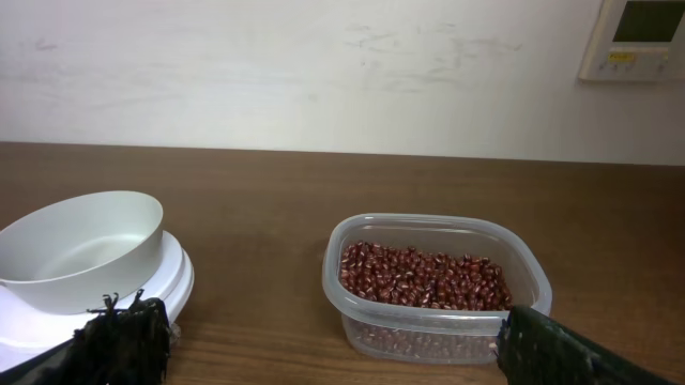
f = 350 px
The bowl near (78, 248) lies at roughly 32 cm from the camera.
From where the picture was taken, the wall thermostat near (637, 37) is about 49 cm away.
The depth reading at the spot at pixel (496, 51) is 53 cm.
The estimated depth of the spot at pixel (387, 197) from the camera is 49 cm.
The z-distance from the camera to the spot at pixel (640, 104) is 55 cm.
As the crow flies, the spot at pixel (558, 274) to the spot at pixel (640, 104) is 39 cm.
